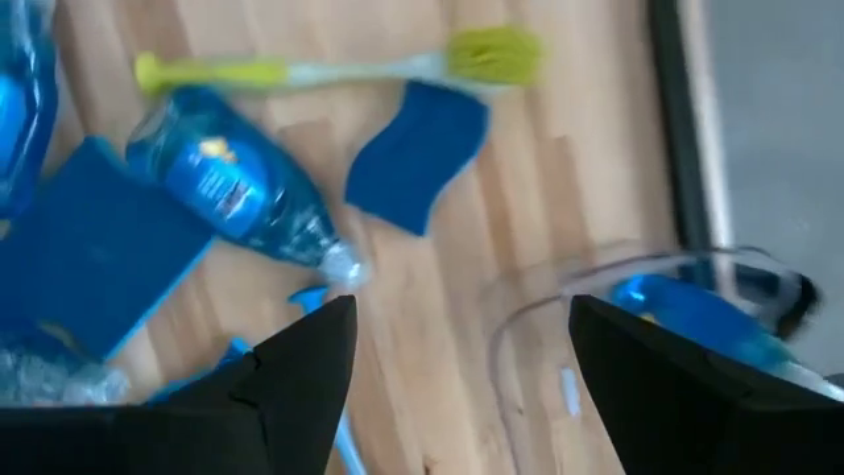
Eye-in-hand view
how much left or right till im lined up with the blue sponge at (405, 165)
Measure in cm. Left 2.8cm.
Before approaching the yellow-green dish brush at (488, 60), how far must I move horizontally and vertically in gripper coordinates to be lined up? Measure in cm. Right 2.7cm, up 6.7cm.
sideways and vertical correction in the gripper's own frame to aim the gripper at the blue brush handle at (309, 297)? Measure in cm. Left 9.9cm, down 9.3cm.
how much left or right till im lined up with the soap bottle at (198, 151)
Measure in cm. Left 15.2cm.
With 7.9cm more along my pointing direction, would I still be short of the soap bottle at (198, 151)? Yes.
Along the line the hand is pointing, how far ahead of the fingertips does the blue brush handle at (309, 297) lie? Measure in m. 0.181m.
